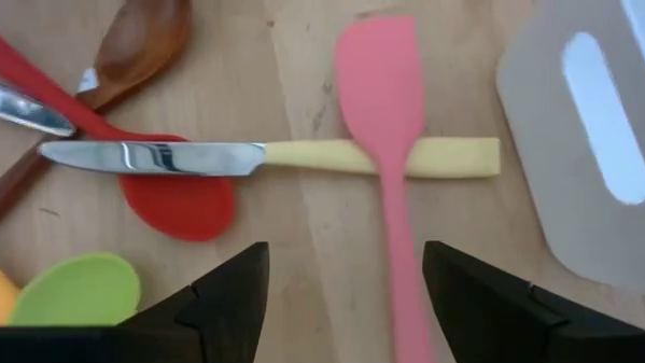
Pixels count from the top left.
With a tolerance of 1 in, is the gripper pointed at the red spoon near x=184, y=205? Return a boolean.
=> False
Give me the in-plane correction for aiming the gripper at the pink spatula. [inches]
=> 0.9 in right / 2.2 in up.
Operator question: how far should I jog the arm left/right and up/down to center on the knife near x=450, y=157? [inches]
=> 2.3 in right / 0.5 in up.
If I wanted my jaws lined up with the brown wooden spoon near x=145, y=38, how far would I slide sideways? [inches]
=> 3.9 in left.
